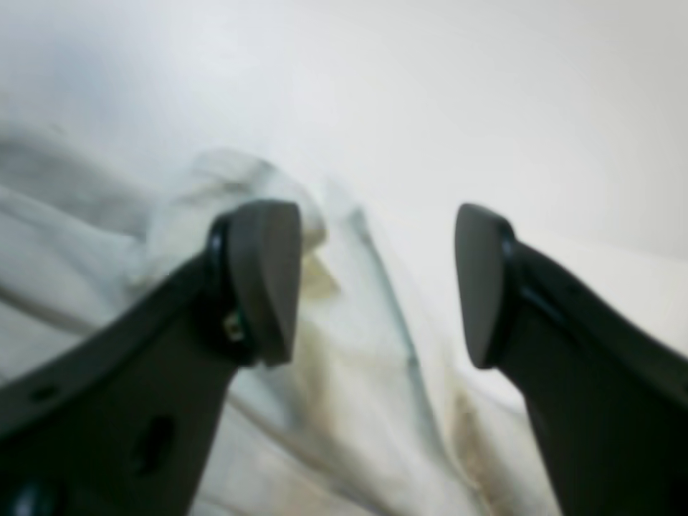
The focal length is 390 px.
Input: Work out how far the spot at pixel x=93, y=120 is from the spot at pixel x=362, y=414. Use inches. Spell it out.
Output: Seven inches.
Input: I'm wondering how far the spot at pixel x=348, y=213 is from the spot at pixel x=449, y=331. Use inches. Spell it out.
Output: Three inches.
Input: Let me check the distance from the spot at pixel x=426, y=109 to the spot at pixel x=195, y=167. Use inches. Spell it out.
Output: Five inches.
